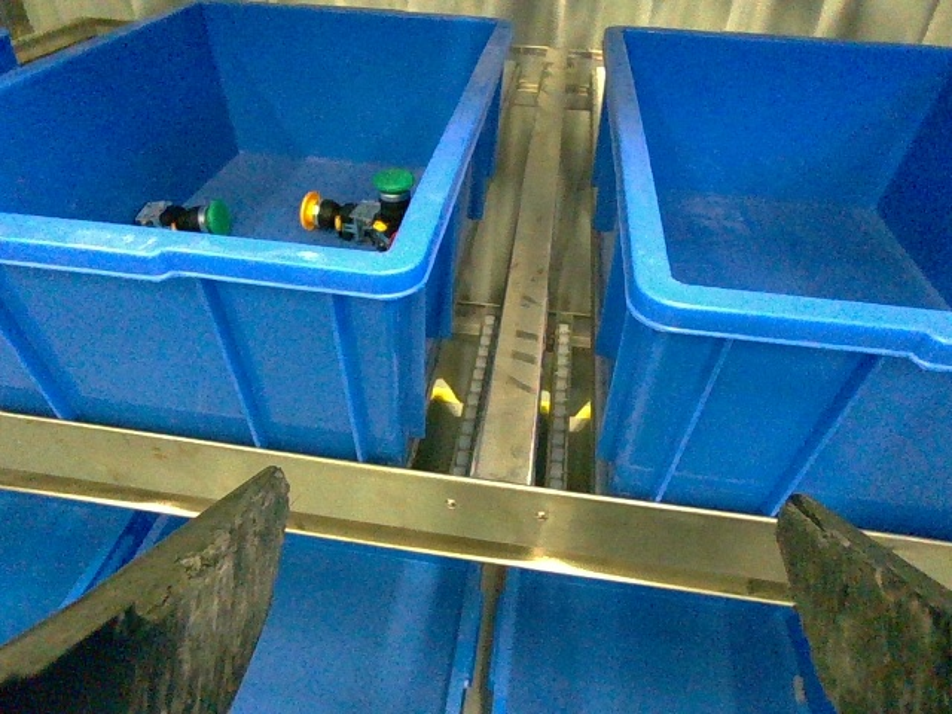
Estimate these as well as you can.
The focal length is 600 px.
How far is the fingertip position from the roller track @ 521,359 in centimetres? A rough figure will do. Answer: That's about 33 cm.
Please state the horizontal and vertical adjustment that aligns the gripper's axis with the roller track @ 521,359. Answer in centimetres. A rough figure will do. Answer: It's 2 cm right and 14 cm down.
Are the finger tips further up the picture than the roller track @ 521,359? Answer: No.
